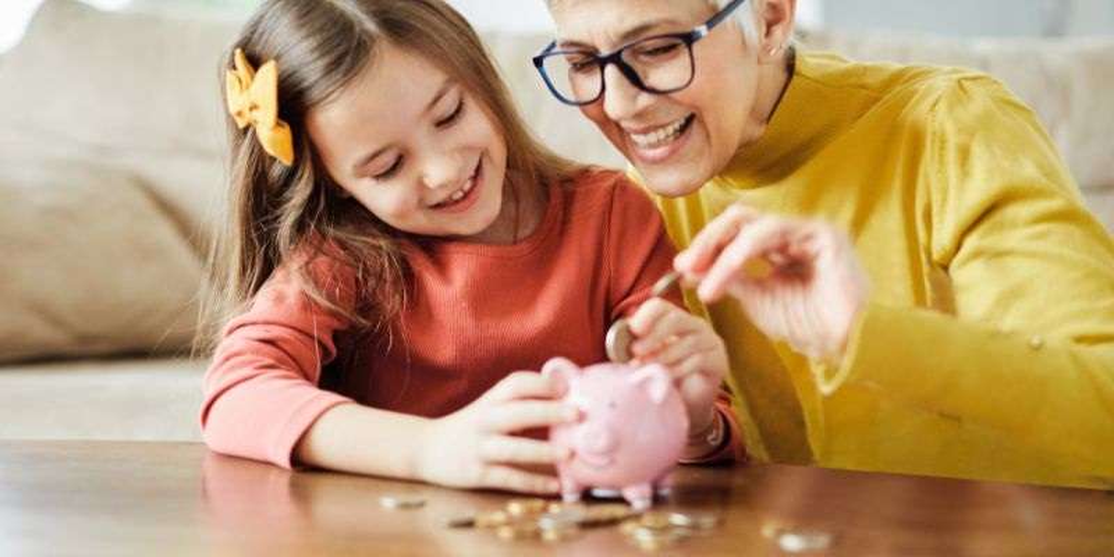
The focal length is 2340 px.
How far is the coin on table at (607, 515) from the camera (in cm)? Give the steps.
Opposite edges: (584, 516), (640, 514)
Actual size ≈ 2.9 cm
Size in the image = √((640 − 584)² + (516 − 514)²) = 56 px
Depth = focal length × actual size / size in the image = 2340 × 2.9 / 56 = 121.2 cm
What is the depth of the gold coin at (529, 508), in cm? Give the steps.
Opposite edges: (505, 509), (548, 505)
Actual size ≈ 2.3 cm
Size in the image = √((548 − 505)² + (509 − 505)²) = 43 px
Depth = focal length × actual size / size in the image = 2340 × 2.3 / 43 = 125.2 cm
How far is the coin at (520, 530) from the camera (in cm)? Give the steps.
Opposite edges: (494, 532), (540, 530)
Actual size ≈ 2.3 cm
Size in the image = √((540 − 494)² + (532 − 530)²) = 46 px
Depth = focal length × actual size / size in the image = 2340 × 2.3 / 46 = 117.0 cm
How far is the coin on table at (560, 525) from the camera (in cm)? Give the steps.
Opposite edges: (537, 525), (578, 525)
Actual size ≈ 2.1 cm
Size in the image = 578 − 537 = 41 px
Depth = focal length × actual size / size in the image = 2340 × 2.1 / 41 = 119.9 cm
